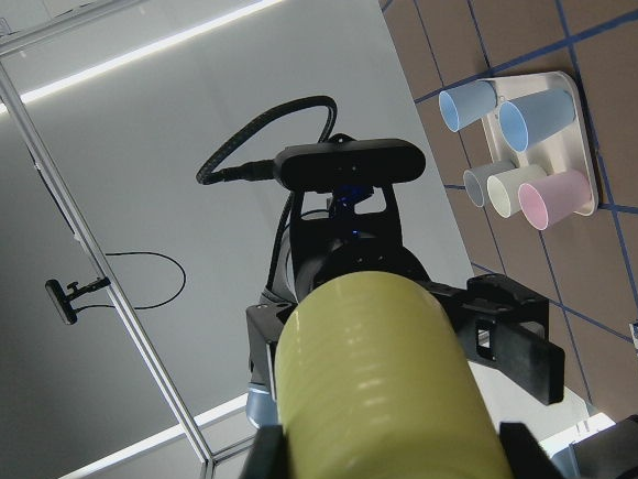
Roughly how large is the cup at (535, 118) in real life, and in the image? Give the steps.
Real size ≈ 10.4 cm
Endpoints: (501, 130), (573, 106)
Size in pixels = √((573 − 501)² + (130 − 106)²) = 76 px
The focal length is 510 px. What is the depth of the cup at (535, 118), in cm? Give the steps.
Distance from the camera = focal length × real size ÷ size in pixels = 510 × 10.4 ÷ 76 = 69.8 cm
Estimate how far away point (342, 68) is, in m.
1.825
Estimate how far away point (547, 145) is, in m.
0.822
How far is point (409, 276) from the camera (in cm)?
28.5
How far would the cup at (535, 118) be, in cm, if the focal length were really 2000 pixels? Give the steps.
Distance from the camera = focal length × real size ÷ size in pixels = 2000 × 10.4 ÷ 76 = 273.7 cm
